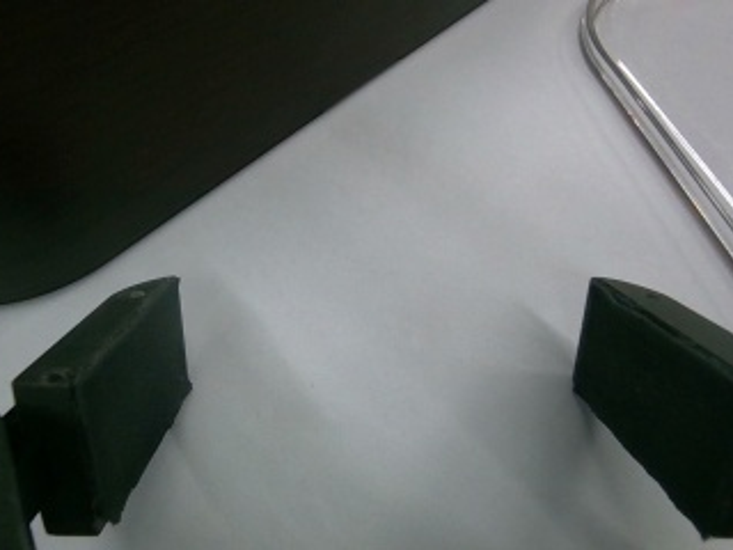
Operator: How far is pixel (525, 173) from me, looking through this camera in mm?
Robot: About 132 mm
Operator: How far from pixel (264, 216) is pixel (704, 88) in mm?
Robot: About 133 mm
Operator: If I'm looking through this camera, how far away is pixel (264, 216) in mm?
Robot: About 123 mm
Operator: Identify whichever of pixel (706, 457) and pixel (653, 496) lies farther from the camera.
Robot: Pixel (653, 496)
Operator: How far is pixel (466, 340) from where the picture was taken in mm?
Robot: About 109 mm
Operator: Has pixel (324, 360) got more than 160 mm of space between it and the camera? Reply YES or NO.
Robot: NO
